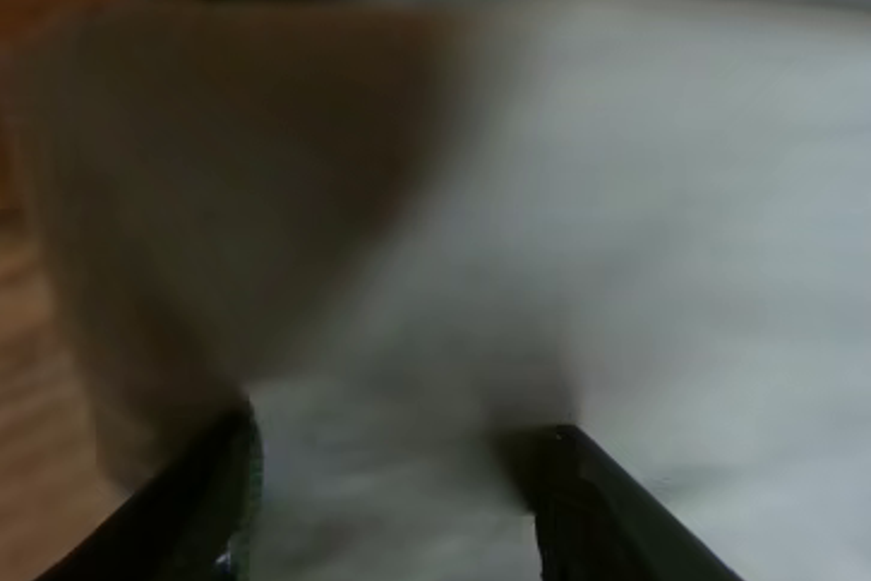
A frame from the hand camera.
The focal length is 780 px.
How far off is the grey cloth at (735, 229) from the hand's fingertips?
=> About 6.6 centimeters.
